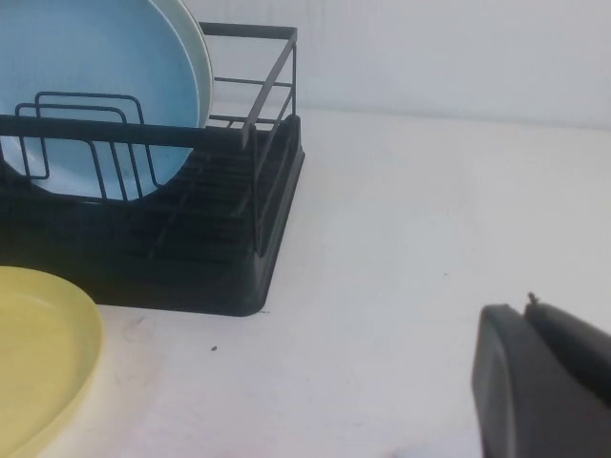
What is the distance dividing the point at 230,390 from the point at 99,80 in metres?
0.260

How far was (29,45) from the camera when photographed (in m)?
0.428

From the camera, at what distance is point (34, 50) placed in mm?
430

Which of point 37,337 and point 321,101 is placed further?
point 321,101

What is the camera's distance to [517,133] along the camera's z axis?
71.5 cm

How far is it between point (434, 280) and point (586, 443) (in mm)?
371

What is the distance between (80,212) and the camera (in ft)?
1.360

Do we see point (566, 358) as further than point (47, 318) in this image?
No

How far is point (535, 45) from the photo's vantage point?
0.687 meters

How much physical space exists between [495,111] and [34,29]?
54.1 centimetres

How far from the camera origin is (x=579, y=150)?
0.667 m

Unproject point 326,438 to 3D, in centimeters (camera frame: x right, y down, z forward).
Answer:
(1.5, 10.6, 30.1)

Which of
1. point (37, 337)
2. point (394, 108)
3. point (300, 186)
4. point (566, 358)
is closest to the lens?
point (566, 358)

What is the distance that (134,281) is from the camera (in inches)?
15.43

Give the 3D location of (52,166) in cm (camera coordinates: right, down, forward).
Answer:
(-18.9, -5.3, 44.8)

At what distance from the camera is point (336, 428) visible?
307mm

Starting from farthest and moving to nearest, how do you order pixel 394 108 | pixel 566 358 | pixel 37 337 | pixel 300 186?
pixel 394 108 > pixel 300 186 > pixel 37 337 > pixel 566 358

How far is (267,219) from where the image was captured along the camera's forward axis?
1.452 feet

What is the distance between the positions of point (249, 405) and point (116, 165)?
0.718 feet

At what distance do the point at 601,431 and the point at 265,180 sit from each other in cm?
41.4

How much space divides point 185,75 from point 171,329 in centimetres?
18.6

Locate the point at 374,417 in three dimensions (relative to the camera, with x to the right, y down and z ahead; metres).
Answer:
(0.042, 0.099, 0.314)
